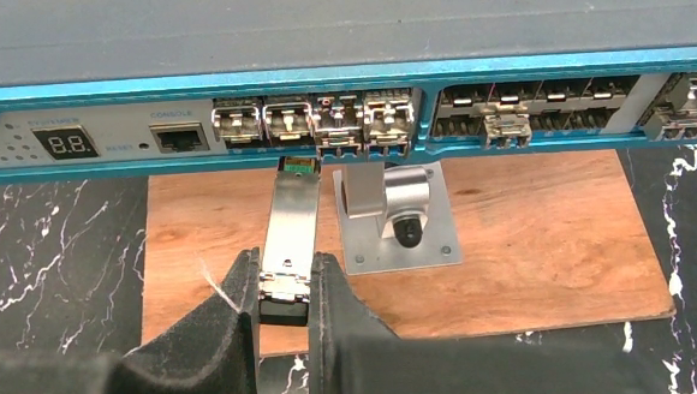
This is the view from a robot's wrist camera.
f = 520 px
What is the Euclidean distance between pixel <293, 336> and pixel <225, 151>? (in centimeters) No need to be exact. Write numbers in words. Twenty-eight centimetres
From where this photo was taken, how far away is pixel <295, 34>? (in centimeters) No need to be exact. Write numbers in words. Fifteen centimetres
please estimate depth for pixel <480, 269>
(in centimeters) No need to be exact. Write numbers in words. Forty-five centimetres
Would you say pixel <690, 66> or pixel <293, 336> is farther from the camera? Pixel <293, 336>
